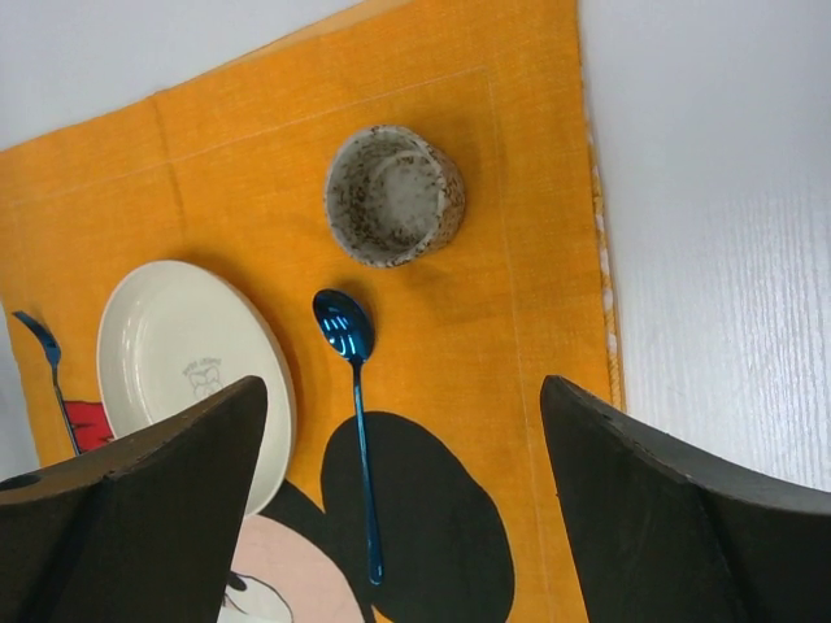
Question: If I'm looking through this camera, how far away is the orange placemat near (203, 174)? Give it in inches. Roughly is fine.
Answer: Close to 14 in.

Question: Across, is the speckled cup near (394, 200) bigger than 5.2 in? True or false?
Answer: False

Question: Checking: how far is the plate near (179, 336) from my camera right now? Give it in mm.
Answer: Depth: 394 mm.

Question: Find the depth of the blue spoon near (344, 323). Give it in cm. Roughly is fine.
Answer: The depth is 30 cm.

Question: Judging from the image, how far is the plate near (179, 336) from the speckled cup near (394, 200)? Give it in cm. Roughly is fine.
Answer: Around 22 cm, point to point.

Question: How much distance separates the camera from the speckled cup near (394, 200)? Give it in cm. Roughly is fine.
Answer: Maybe 29 cm.

